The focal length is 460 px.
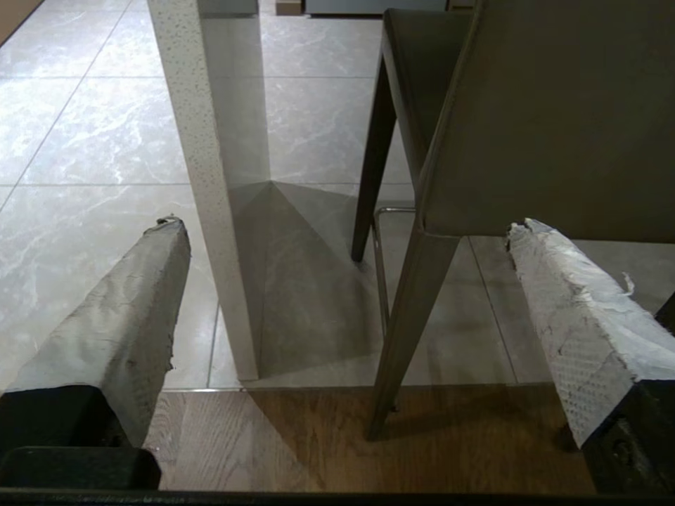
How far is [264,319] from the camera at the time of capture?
0.955 metres

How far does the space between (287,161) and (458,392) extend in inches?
31.02

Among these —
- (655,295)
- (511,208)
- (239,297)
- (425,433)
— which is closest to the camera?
(511,208)

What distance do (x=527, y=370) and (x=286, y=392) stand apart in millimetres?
480

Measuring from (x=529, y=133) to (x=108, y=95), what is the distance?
1560 mm

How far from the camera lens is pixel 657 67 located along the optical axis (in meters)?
0.301

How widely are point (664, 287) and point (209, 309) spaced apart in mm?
1036

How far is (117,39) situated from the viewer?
5.885 ft

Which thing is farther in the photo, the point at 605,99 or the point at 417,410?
the point at 417,410

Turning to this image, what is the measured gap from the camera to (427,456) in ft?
2.613

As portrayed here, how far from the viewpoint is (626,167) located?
1.186ft

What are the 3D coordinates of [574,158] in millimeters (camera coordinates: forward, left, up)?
(356, -179, 72)

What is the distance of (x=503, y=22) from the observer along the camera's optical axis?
281 millimetres

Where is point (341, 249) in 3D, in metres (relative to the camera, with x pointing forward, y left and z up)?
(1.099, -0.007, 0.007)

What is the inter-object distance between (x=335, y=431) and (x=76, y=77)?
1.537m

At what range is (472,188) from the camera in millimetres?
380

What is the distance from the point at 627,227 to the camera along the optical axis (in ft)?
1.354

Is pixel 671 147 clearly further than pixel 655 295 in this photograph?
No

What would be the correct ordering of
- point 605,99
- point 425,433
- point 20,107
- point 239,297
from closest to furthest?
point 605,99 < point 239,297 < point 425,433 < point 20,107

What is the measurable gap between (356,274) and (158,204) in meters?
0.554

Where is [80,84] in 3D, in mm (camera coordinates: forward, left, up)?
(1553, 907, 594)

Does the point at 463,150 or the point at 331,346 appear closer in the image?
the point at 463,150

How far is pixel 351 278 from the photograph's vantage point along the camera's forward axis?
1.042m
